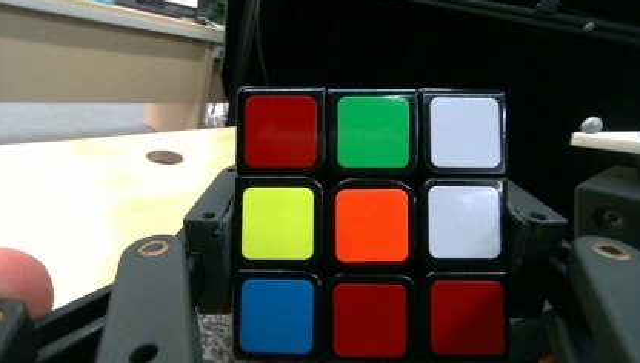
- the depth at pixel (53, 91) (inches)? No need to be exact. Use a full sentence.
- From the viewpoint of this photo, pixel (53, 91) is 53 inches away.
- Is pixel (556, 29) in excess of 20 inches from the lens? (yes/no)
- yes
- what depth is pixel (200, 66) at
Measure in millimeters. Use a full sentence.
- In this image, the depth of pixel (200, 66) is roughly 1761 millimeters.
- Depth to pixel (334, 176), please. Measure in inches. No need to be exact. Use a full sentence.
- The distance from the camera to pixel (334, 176) is 3 inches.
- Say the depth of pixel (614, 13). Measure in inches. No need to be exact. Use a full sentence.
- From the lens, pixel (614, 13) is about 33 inches away.
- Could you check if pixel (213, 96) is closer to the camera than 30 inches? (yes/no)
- no
